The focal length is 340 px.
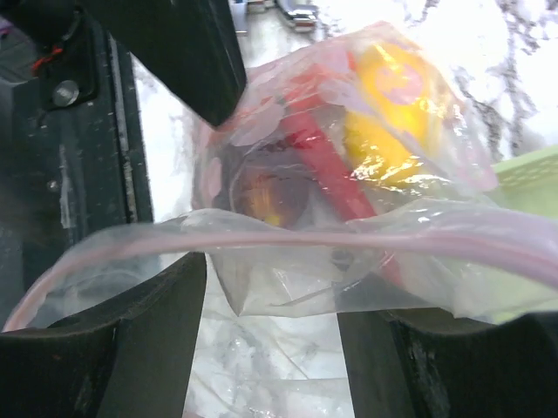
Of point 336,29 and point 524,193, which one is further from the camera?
point 336,29

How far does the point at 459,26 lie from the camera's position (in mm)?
290

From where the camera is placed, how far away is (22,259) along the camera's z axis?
0.351 m

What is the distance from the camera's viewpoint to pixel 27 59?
1.291 ft

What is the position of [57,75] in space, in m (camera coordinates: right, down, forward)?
(-0.249, -0.151, 0.376)

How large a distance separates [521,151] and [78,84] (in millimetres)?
431

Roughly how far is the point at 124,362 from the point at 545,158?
0.740 feet

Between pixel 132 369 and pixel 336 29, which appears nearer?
pixel 132 369

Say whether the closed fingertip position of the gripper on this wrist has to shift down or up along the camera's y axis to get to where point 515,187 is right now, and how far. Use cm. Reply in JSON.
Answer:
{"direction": "up", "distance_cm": 3.7}

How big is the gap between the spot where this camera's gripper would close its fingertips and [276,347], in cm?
16.3

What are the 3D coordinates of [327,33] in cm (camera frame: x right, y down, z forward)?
(4.3, -16.5, 31.6)

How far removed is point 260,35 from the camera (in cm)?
33.2

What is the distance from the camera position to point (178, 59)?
76mm

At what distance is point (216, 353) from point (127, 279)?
4.34 inches

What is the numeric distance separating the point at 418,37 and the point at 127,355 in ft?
1.072

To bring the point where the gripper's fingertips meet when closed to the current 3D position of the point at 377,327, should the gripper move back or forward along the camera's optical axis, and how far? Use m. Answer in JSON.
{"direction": "back", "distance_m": 0.073}

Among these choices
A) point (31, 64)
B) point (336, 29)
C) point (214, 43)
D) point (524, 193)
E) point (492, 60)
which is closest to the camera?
point (214, 43)

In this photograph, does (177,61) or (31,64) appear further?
(31,64)

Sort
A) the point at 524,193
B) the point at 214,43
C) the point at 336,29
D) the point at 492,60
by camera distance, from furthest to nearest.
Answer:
the point at 336,29 → the point at 492,60 → the point at 524,193 → the point at 214,43

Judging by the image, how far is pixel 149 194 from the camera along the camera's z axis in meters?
0.334

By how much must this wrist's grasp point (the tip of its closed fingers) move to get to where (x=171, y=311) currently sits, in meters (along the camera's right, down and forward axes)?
(-0.026, 0.010, -0.049)

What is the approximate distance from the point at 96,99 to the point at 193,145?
0.437ft

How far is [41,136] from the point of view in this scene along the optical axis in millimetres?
371

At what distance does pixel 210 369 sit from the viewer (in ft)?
0.957

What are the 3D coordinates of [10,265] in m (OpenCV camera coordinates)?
(-0.284, 0.057, 0.353)

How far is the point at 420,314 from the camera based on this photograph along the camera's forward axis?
0.248 feet

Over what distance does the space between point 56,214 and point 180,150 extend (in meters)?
0.150
